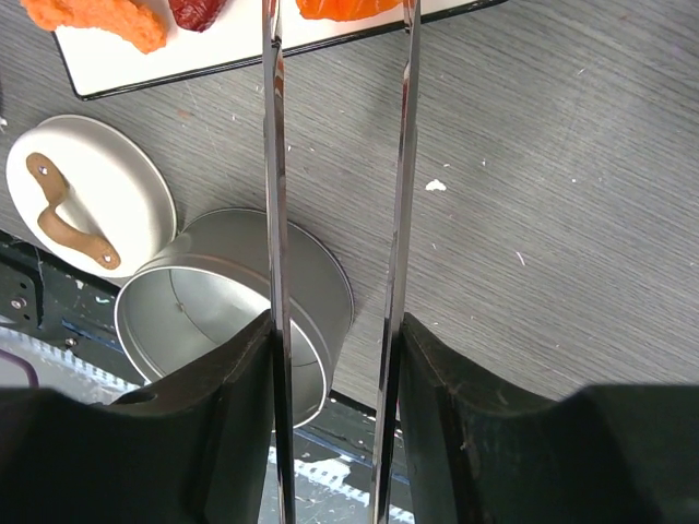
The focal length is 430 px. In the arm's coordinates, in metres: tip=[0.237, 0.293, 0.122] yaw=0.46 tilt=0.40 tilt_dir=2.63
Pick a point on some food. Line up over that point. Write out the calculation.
Food: at (125, 19)
Where the gripper would land: (385, 198)
Offset right in the image ≈ -0.113 m
Offset up in the image ≈ 0.089 m
Image right, in the arm's axes = (cos(yaw), sin(yaw)) = (cos(0.46), sin(0.46)) = (0.896, 0.444)
Image up, in the arm's axes = (-sin(yaw), cos(yaw)) = (-0.444, 0.896)
Move = offset right × image right + offset up × image up = -0.113 × (0.896, 0.444) + 0.089 × (-0.444, 0.896) = (-0.141, 0.030) m
New position = tip + move = (0.237, 0.293) + (-0.141, 0.030) = (0.096, 0.323) m
Distance to move = √((-0.141)² + 0.030²) = 0.144 m
Lined up before moving (within 0.02 m)? 0.144 ≥ 0.02, so no
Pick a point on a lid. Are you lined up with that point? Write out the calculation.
Lid: at (89, 191)
Where the gripper would land: (385, 198)
Offset right in the image ≈ -0.177 m
Offset up in the image ≈ -0.002 m
Image right, in the arm's axes = (cos(yaw), sin(yaw)) = (cos(0.46), sin(0.46)) = (0.896, 0.444)
Image up, in the arm's axes = (-sin(yaw), cos(yaw)) = (-0.444, 0.896)
Move = offset right × image right + offset up × image up = -0.177 × (0.896, 0.444) + (-0.002) × (-0.444, 0.896) = (-0.158, -0.080) m
New position = tip + move = (0.237, 0.293) + (-0.158, -0.080) = (0.079, 0.213) m
Distance to move = √((-0.158)² + (-0.080)²) = 0.177 m
Lined up (within 0.02 m)? 0.177 ≥ 0.02, so no
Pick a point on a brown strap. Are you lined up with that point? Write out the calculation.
Brown strap: at (95, 246)
Where the gripper would land: (385, 198)
Offset right in the image ≈ -0.182 m
Offset up in the image ≈ -0.038 m
Image right, in the arm's axes = (cos(yaw), sin(yaw)) = (cos(0.46), sin(0.46)) = (0.896, 0.444)
Image up, in the arm's axes = (-sin(yaw), cos(yaw)) = (-0.444, 0.896)
Move = offset right × image right + offset up × image up = -0.182 × (0.896, 0.444) + (-0.038) × (-0.444, 0.896) = (-0.146, -0.115) m
New position = tip + move = (0.237, 0.293) + (-0.146, -0.115) = (0.091, 0.178) m
Distance to move = √((-0.146)² + (-0.115)²) = 0.186 m
Lined up (within 0.02 m)? 0.186 ≥ 0.02, so no
